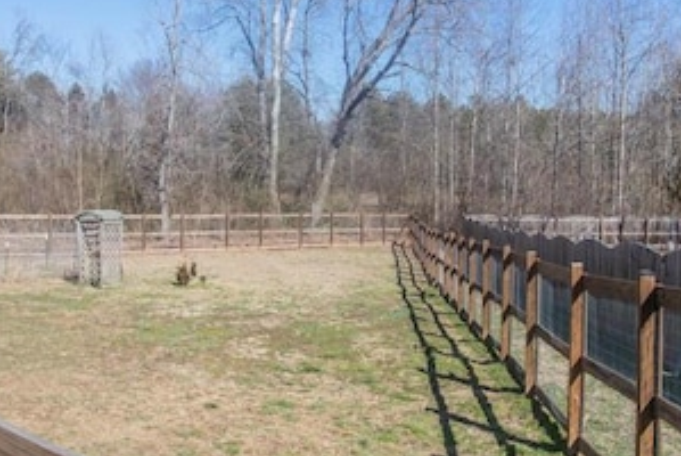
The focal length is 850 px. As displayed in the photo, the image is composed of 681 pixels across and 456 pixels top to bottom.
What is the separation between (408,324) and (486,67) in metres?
28.9

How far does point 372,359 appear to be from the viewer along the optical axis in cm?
951

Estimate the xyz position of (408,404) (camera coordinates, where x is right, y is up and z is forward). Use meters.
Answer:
(0.57, -1.49, 7.52)

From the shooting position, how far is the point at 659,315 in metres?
4.96

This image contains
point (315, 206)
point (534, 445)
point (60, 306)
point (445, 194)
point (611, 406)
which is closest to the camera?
point (534, 445)

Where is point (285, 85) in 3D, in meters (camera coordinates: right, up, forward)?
(-2.34, 6.06, 35.78)

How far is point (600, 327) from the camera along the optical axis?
8.41 metres

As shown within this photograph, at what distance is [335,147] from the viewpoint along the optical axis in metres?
32.1

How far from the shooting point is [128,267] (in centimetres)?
2035

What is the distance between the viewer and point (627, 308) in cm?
780

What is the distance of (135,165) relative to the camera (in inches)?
1234

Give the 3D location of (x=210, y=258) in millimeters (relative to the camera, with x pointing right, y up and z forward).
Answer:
(-3509, -800, 23033)

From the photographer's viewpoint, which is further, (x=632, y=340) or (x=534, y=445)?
(x=632, y=340)

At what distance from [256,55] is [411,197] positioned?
420 inches

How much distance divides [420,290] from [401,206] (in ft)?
69.4

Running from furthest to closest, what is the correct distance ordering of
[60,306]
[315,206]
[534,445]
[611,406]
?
[315,206]
[60,306]
[611,406]
[534,445]

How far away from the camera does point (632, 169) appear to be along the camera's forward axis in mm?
41239

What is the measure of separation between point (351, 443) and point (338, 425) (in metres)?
0.50

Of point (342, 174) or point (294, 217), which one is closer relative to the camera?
point (294, 217)

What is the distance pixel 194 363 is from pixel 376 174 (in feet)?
112

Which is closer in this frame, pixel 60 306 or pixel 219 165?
pixel 60 306

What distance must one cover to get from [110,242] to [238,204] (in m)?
14.8

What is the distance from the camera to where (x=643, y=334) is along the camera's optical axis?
16.3 ft
